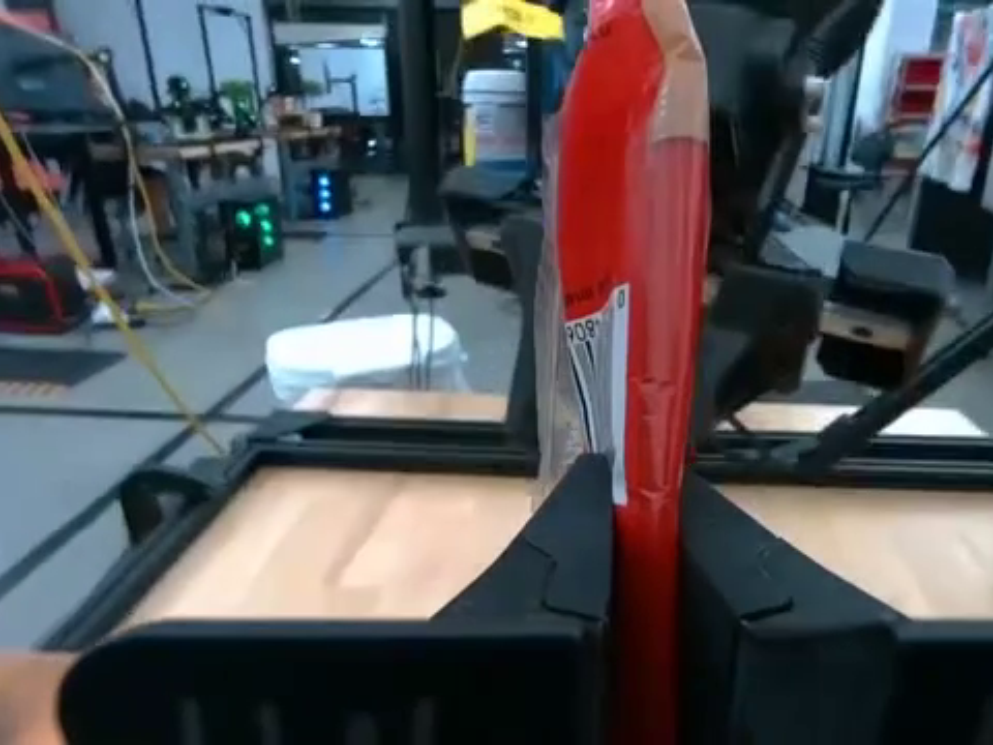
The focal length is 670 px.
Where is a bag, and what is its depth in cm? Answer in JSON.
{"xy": [27, 292], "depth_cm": 331.2}
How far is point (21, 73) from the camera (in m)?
3.422
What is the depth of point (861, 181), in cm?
451.3
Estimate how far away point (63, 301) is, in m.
3.366
